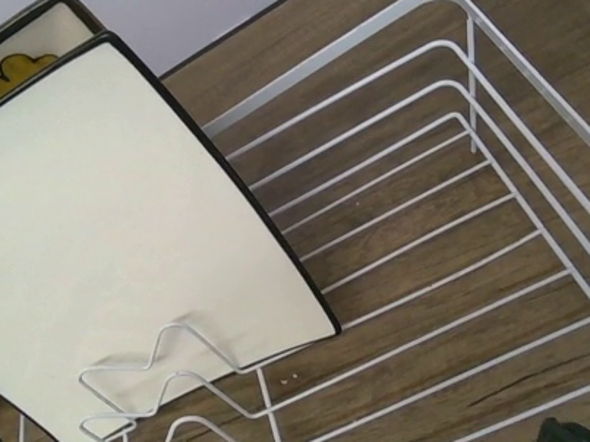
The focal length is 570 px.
1. Which has the larger depth value, the surface at (22,372) or the plain cream plate at (73,224)?
Options: the plain cream plate at (73,224) | the surface at (22,372)
the surface at (22,372)
2. depth of the surface at (281,135)
Options: 50.4 cm | 35.2 cm | 72.1 cm | 24.6 cm
50.4 cm
3. Next: the surface at (396,381) or the surface at (581,422), which is closer to the camera?
Options: the surface at (581,422) | the surface at (396,381)
the surface at (581,422)
4. Which is at less depth: the surface at (154,419) or the surface at (382,429)?
Options: the surface at (382,429) | the surface at (154,419)
the surface at (382,429)
5. I'd like the distance from the camera to the surface at (68,407).
Options: 72.4 cm | 35.7 cm | 146.6 cm
35.7 cm
